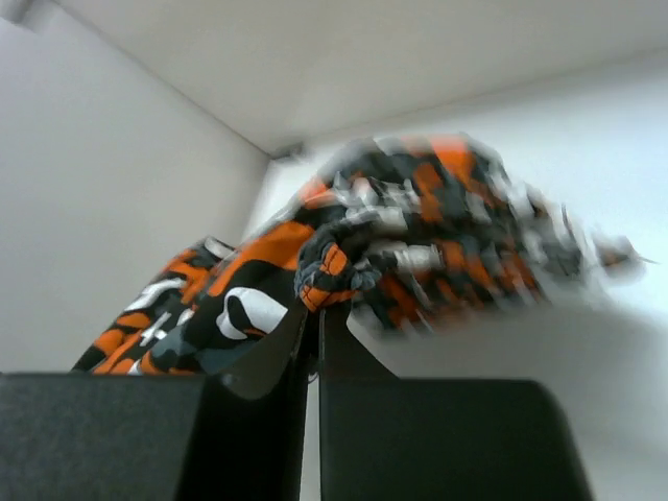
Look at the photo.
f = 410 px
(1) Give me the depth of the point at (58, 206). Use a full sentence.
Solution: The distance from the camera to the point at (58, 206) is 73.8 cm.
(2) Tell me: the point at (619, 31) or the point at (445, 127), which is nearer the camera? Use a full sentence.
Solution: Comparing the point at (619, 31) and the point at (445, 127), the smaller distance from the camera belongs to the point at (619, 31).
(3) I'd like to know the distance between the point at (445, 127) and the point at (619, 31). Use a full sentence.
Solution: Measured point to point, the point at (445, 127) and the point at (619, 31) are 23.3 cm apart.
